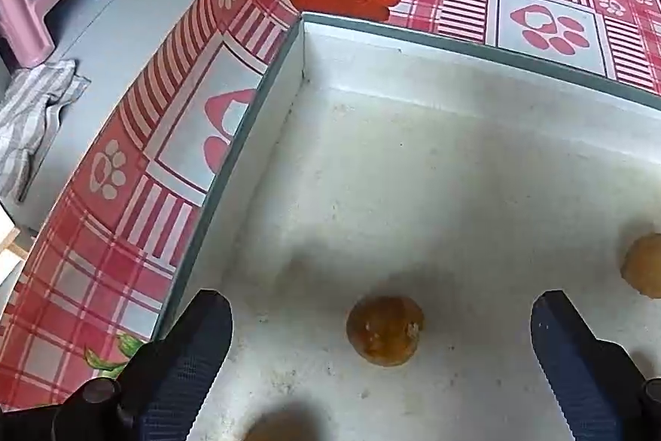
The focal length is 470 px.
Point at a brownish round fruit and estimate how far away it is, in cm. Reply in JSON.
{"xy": [382, 324], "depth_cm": 12.6}
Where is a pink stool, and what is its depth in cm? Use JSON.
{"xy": [19, 22], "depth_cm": 86.4}
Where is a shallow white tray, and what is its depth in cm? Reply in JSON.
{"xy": [461, 178], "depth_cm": 17.9}
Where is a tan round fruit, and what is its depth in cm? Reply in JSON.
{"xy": [654, 267], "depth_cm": 14.3}
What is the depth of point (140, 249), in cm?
14.0
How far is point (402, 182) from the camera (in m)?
0.176
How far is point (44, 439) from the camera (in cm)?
5.7
